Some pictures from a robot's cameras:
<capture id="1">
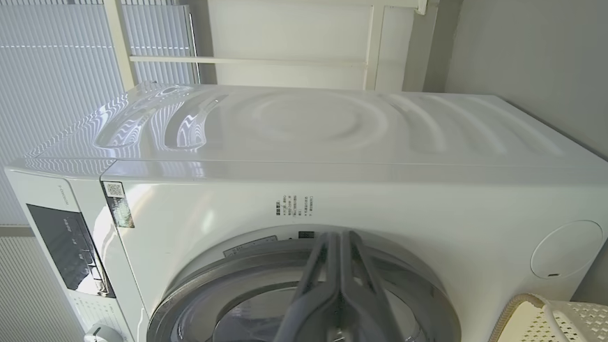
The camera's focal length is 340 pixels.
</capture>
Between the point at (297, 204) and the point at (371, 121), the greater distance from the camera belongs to the point at (371, 121).
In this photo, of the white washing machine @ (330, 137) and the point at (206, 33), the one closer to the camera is the white washing machine @ (330, 137).
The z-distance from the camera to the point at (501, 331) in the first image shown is 488 mm.
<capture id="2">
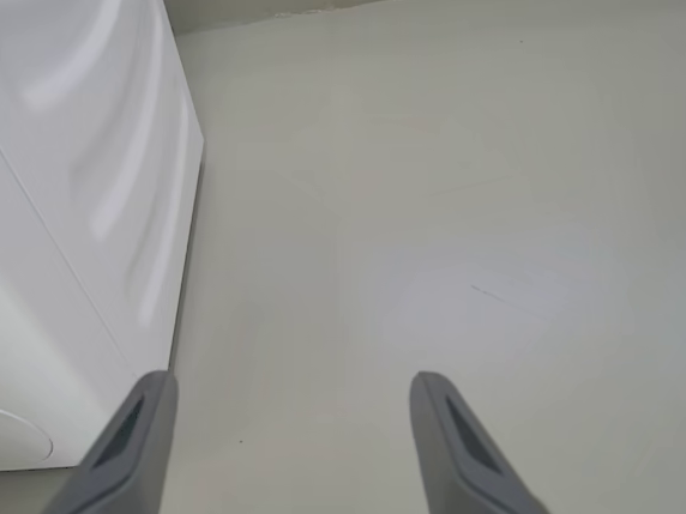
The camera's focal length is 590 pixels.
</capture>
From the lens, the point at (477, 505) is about 75 mm away.
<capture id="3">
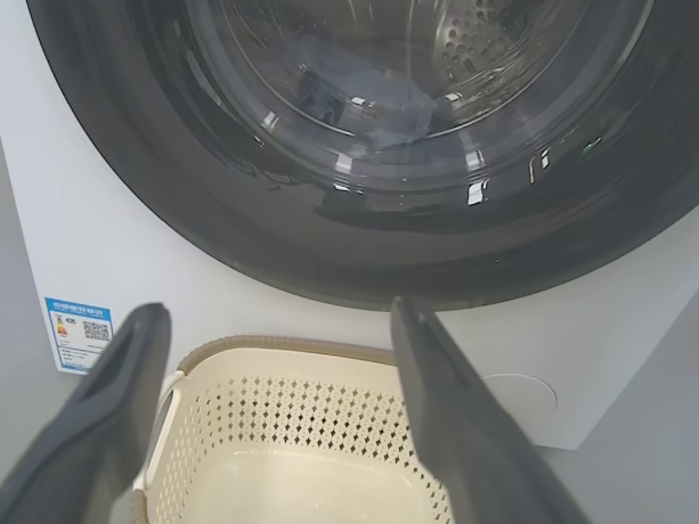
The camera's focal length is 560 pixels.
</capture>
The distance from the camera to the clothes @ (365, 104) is 401 mm.
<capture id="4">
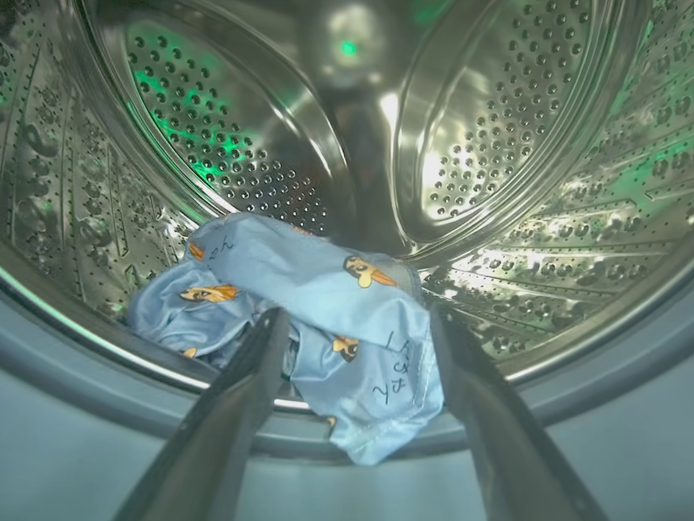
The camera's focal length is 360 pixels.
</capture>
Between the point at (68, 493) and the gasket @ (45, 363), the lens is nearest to the point at (68, 493).
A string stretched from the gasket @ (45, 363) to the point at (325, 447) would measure 118 mm.
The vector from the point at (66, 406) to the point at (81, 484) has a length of 32 mm.
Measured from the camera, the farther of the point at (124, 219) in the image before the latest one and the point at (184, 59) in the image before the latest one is the point at (124, 219) in the image before the latest one.
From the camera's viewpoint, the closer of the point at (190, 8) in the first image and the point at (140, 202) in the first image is the point at (140, 202) in the first image.
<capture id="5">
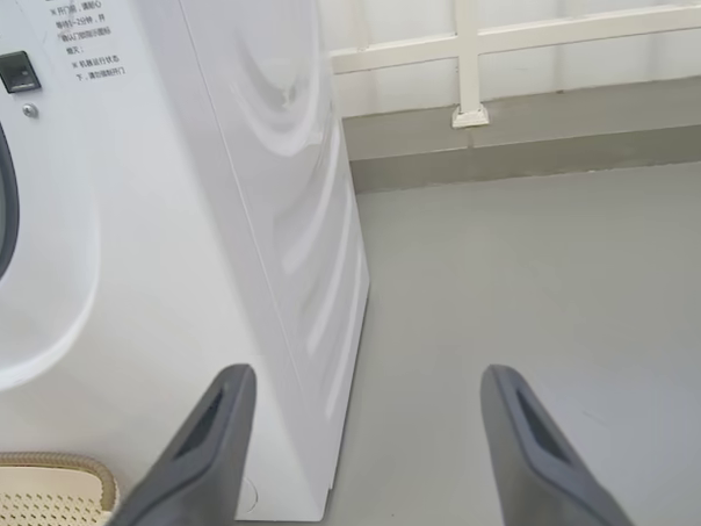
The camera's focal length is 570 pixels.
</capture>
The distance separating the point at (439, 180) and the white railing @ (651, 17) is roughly 461 mm.
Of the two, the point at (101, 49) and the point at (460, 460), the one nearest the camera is the point at (101, 49).
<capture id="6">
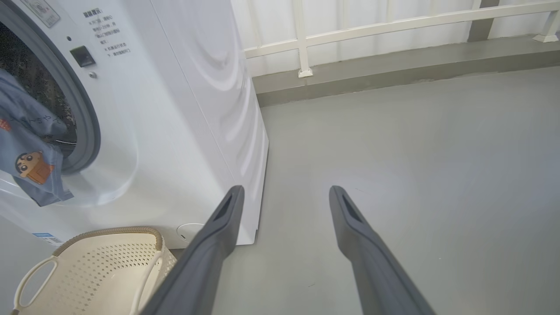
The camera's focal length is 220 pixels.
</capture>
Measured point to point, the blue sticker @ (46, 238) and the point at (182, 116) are 600 mm apart.
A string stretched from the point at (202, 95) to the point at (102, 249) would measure 461 mm.
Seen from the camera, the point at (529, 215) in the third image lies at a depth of 407 mm.
